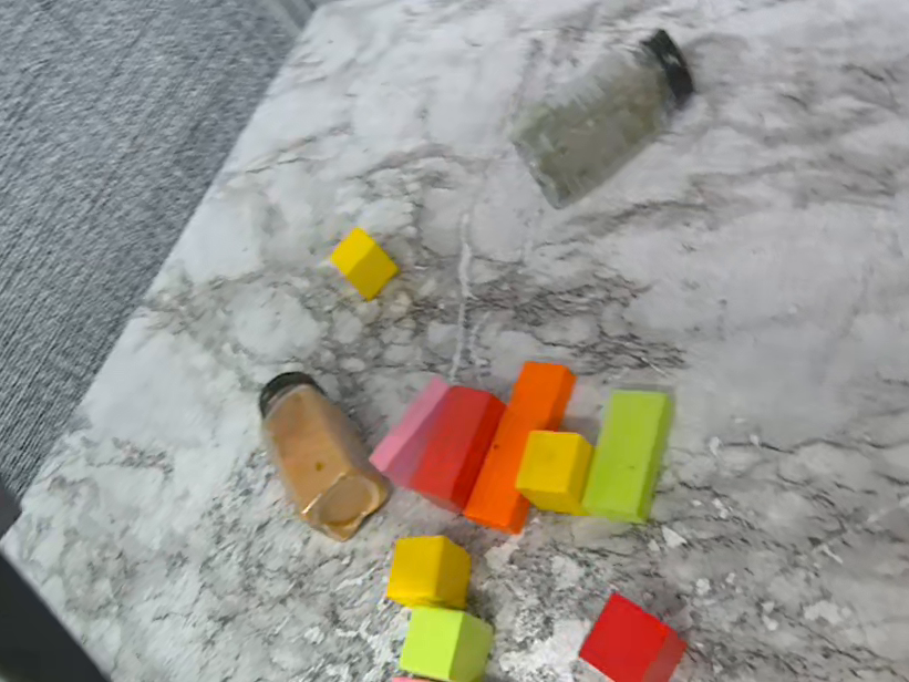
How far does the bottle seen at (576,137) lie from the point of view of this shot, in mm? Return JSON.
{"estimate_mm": 454}
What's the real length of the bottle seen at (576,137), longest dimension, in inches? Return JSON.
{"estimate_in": 4.2}
